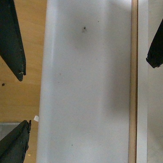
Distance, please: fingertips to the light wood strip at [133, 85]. 0.220 m.
